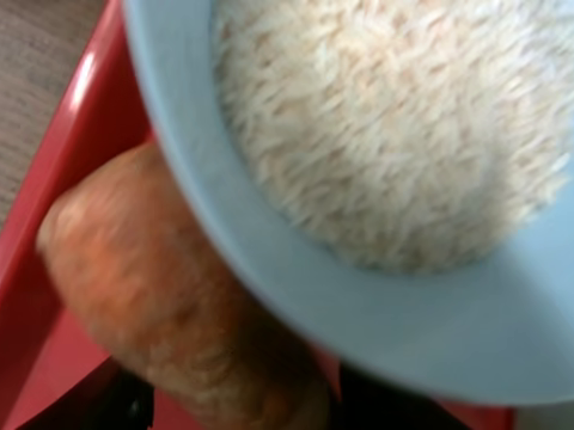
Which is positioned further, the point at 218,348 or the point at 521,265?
the point at 521,265

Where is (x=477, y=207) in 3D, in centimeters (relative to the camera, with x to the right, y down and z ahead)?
(4.2, -0.2, 9.0)

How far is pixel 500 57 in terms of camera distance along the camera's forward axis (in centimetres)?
8.8

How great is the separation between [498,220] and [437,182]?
0.067 ft

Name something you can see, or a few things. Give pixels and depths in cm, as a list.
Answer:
- orange carrot (166, 299): 6.3 cm

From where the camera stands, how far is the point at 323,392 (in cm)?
7.7

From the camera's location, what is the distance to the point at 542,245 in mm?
91

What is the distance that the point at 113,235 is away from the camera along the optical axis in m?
0.06

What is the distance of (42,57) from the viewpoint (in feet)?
0.26

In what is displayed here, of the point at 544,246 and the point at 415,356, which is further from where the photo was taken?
the point at 544,246

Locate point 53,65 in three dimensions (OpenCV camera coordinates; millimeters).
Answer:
(-52, -33, 81)

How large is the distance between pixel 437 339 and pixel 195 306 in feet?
0.14

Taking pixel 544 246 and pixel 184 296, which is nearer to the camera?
pixel 184 296

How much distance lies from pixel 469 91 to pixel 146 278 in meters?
0.08

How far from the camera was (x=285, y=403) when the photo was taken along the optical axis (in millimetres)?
72

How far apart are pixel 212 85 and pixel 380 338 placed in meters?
0.05

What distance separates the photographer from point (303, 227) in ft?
0.26

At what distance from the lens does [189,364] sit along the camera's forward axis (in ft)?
0.21
